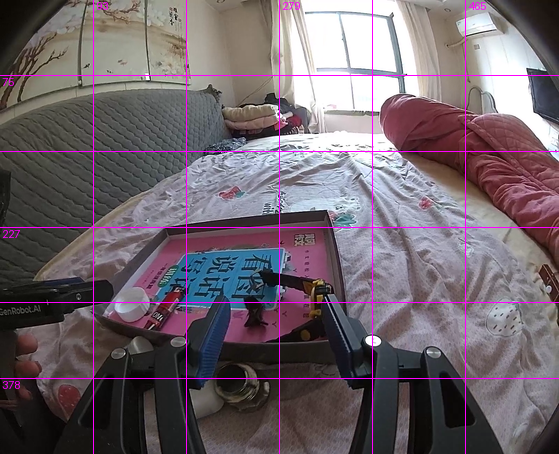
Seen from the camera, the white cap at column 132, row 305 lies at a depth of 21.8 centimetres.
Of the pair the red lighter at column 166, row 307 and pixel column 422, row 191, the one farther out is pixel column 422, row 191.
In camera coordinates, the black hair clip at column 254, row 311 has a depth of 19.1 centimetres.
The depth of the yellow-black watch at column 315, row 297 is 16.6 centimetres.
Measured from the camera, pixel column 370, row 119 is 230.5 centimetres away.
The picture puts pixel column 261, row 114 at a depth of 165.4 centimetres.
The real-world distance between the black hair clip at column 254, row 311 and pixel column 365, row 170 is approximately 56.3 centimetres.
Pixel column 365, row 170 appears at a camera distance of 58.3 centimetres.
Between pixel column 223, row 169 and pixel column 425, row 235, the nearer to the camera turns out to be pixel column 425, row 235.
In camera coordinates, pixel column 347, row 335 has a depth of 8.0 centimetres.
